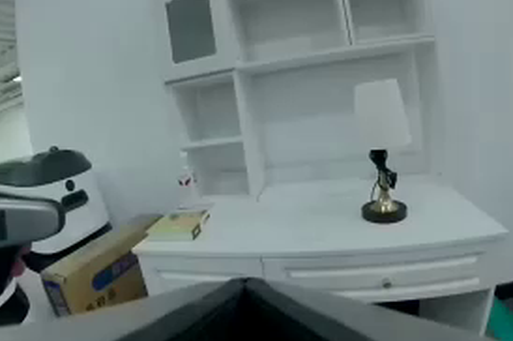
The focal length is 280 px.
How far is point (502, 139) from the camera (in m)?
0.97
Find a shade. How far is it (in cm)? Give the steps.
Pixel: (382, 124)
Opposite edges: (358, 120), (404, 111)
Size in the image = √((404 − 358)² + (120 − 111)²) = 47 px
Physical size ≈ 12.4 cm
Depth = focal length × physical size / size in the image = 280 × 12.4 / 47 = 73.9 cm
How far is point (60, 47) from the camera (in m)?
1.53
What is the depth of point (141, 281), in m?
1.09
